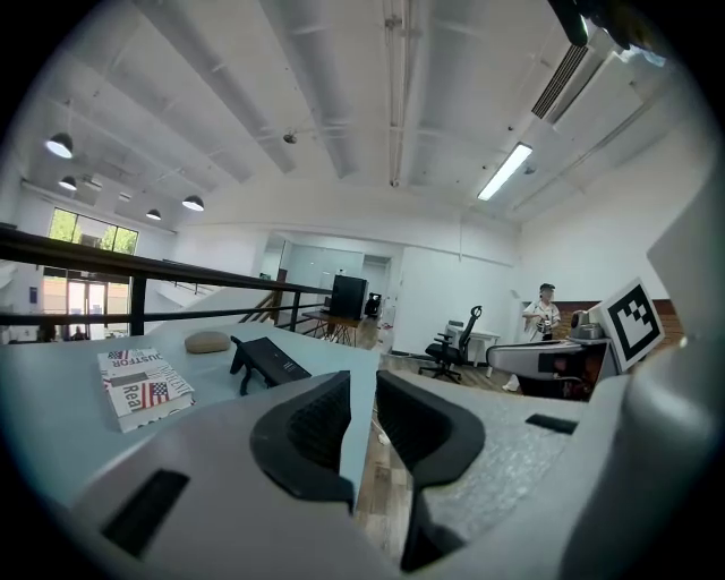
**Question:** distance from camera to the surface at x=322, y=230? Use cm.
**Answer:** about 347.8 centimeters

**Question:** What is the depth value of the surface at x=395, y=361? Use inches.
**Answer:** about 106.9 inches

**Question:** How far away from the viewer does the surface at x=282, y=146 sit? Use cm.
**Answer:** about 277.4 centimeters

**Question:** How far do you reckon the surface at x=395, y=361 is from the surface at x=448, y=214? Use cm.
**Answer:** about 311.5 centimeters

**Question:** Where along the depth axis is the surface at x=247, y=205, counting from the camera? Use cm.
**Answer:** about 373.2 centimeters

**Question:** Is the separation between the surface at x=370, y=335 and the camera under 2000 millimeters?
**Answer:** nope

